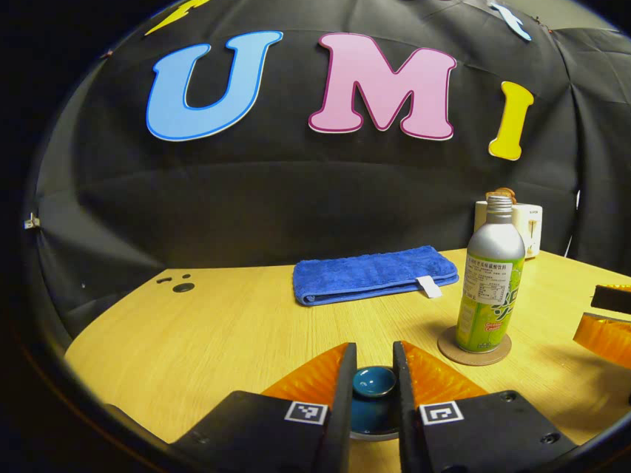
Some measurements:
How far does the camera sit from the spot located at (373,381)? 102 mm.
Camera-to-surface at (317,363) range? 115 mm.
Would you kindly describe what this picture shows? A two-fingered gripper with orange parts is at a light wooden table holding a blue cloth and a green and silver bottle, in front of a black backdrop with colourful letters.
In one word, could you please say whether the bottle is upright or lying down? Upright
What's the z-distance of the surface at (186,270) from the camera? 621 mm.
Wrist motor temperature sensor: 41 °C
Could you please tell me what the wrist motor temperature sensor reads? 41 °C
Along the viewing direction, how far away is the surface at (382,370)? 110 mm.
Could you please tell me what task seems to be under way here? The gripper seems to be handling a small dark teal, cup-like object at the table.
